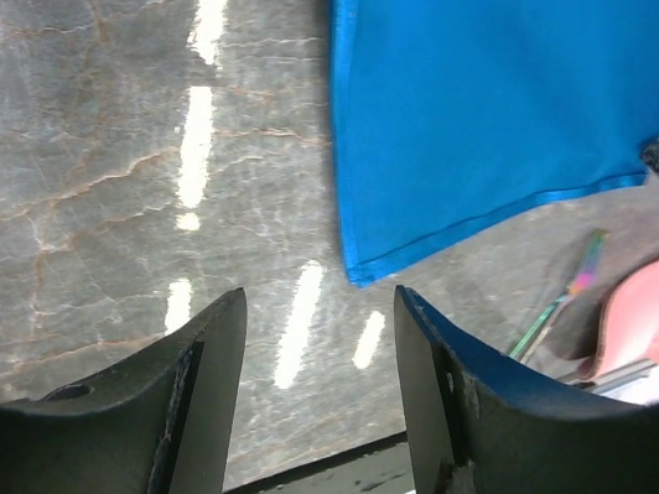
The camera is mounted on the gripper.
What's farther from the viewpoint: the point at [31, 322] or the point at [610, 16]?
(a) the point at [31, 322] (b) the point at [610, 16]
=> (b)
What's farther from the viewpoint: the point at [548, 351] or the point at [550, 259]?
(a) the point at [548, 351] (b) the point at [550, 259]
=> (a)
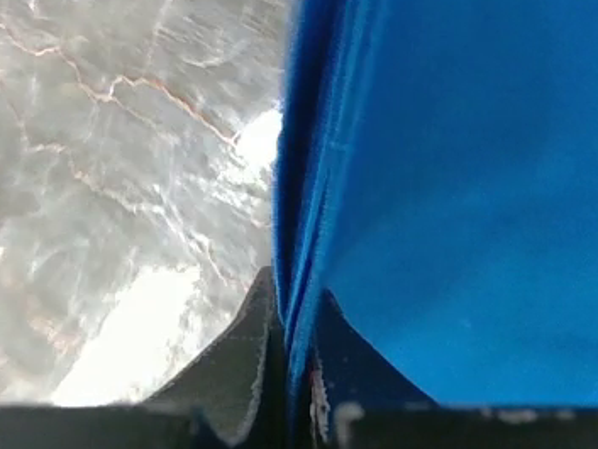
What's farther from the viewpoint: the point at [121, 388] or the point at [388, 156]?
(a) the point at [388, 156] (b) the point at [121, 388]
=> (b)
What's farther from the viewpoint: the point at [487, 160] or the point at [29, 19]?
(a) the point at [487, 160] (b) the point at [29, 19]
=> (b)
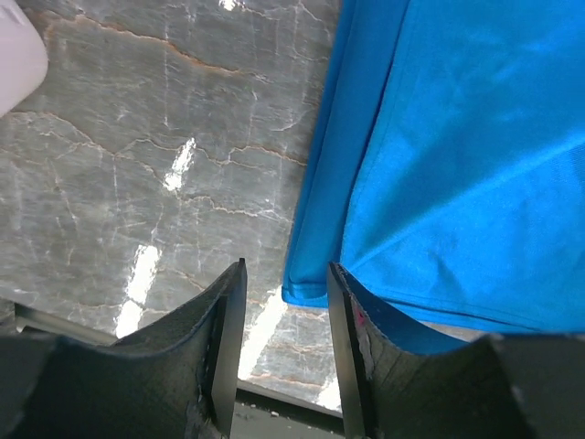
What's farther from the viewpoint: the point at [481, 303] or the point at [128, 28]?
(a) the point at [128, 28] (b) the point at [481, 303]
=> (b)
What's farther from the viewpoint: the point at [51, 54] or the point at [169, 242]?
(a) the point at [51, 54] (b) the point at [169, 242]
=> (b)
